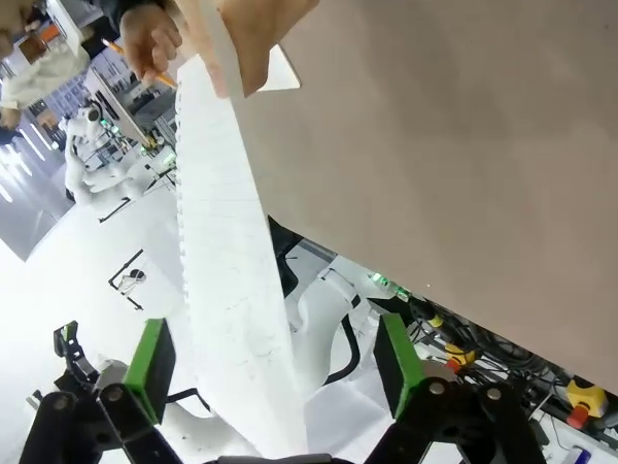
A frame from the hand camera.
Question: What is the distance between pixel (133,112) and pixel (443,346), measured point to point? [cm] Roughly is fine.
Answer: about 218 centimeters

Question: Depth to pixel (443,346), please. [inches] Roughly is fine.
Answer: about 38 inches

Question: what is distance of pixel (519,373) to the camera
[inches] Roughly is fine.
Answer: about 28 inches

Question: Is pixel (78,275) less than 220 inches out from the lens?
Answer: yes

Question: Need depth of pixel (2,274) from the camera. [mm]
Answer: about 2527 millimeters

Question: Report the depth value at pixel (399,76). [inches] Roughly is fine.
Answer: about 10 inches

